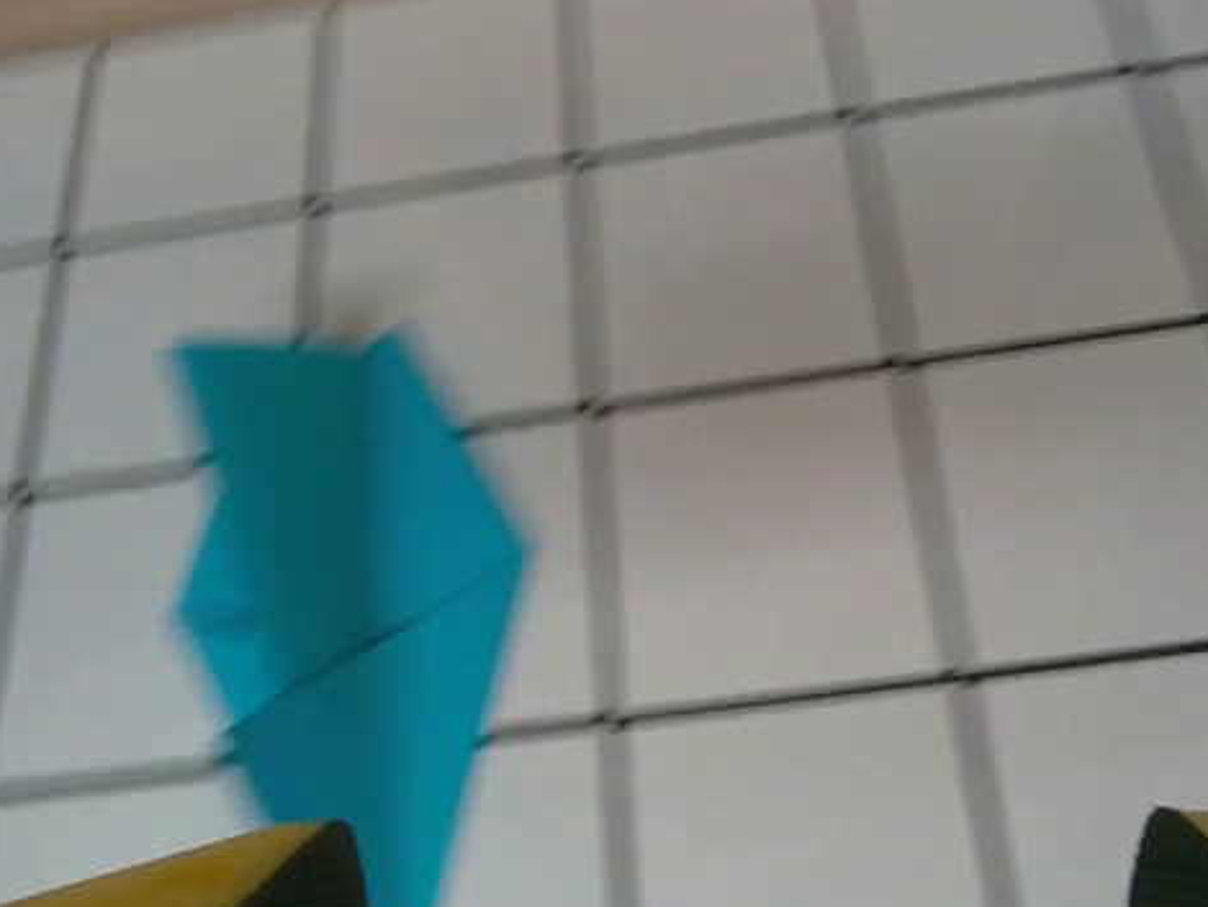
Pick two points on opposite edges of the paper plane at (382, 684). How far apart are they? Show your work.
Real span ≈ 8.8 cm
Edge pixels: (215, 686), (495, 683)
Span in pixels = √((495 − 215)² + (686 − 683)²) = 280 px
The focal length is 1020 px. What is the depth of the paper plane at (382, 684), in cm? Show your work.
Depth = focal length × real span / span in pixels = 1020 × 8.8 / 280 = 32.1 cm
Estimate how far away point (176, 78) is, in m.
0.40
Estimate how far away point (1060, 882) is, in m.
0.26
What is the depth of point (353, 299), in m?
0.35
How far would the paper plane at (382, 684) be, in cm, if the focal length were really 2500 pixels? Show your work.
Depth = focal length × real span / span in pixels = 2500 × 8.8 / 280 = 78.6 cm
